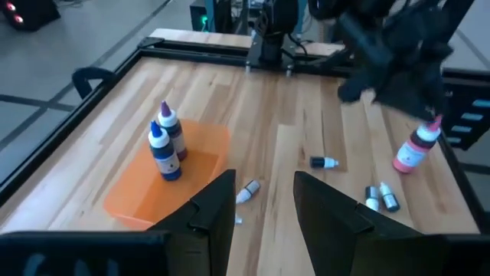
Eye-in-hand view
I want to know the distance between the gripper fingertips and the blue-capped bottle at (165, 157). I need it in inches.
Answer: About 11.9 in.
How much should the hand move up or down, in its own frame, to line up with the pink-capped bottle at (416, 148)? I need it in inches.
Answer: The up/down offset of the pink-capped bottle at (416, 148) from the tool axis, in the tool frame, is 3.7 in down.
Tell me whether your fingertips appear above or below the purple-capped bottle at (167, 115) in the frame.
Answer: In the frame, the fingertips are below the purple-capped bottle at (167, 115).
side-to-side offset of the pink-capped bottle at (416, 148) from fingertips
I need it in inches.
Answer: For the pink-capped bottle at (416, 148): 10.4 in right.
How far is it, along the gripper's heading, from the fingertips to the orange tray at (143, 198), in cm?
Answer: 24.6 cm more.
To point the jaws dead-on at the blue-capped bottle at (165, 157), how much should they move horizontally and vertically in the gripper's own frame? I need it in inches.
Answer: To line the gripper up with the blue-capped bottle at (165, 157) in its own frame, it should move 5.3 in left and 3.9 in down.
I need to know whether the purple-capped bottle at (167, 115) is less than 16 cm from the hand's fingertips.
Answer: no
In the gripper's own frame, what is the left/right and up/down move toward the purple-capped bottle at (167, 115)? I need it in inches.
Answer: It's 5.3 in left and 1.6 in down in the gripper's frame.
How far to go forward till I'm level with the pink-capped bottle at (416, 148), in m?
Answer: Looks like 0.277 m.
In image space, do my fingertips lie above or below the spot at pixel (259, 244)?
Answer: The fingertips appear above the spot at pixel (259, 244) in the photo.
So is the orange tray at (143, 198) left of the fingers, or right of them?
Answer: Left for the orange tray at (143, 198).
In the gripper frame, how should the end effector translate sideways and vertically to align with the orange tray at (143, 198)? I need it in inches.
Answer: The alignment correction needed for the orange tray at (143, 198) in the end effector's frame is 7.0 in left and 6.7 in down.
